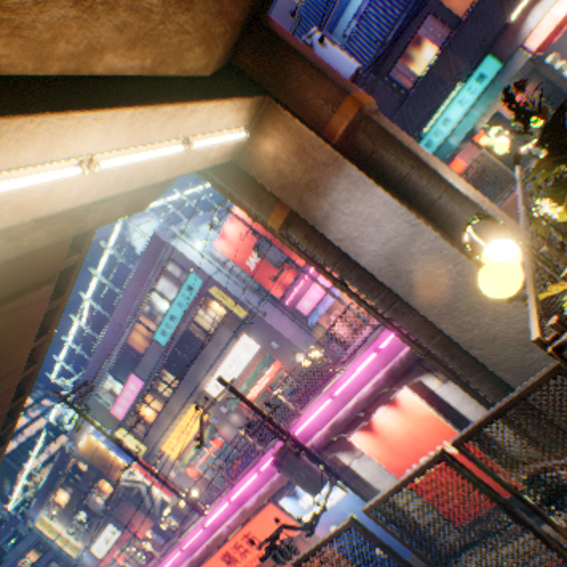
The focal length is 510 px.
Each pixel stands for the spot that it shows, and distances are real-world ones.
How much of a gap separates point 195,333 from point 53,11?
1053 inches

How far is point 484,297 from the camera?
1057cm

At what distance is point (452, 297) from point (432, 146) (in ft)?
45.2

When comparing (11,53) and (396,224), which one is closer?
(11,53)

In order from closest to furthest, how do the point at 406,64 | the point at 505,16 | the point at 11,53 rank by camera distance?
1. the point at 11,53
2. the point at 505,16
3. the point at 406,64

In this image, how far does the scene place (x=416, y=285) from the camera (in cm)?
1100

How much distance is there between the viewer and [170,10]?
7.46 meters

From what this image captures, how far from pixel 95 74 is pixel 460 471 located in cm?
638

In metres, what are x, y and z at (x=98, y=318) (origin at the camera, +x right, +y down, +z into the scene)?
(-24.38, 5.02, 66.60)

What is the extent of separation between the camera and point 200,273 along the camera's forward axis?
29.3 metres

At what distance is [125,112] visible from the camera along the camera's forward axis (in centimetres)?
682

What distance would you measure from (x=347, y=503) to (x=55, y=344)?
57.1 meters

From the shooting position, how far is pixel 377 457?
1519 cm

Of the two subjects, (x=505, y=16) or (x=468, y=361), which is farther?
(x=505, y=16)

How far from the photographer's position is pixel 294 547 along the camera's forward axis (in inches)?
466

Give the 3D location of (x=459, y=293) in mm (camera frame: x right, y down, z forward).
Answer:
(3626, 280, 10732)

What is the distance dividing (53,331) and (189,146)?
10908mm

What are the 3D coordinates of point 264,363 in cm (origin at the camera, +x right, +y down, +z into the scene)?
(-113, 482, 2934)

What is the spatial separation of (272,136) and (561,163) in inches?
224

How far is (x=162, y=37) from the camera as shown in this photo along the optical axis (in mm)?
7689

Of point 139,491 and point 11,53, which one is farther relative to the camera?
point 139,491

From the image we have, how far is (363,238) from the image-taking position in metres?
11.1

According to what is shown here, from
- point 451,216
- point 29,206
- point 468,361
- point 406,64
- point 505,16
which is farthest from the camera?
point 406,64
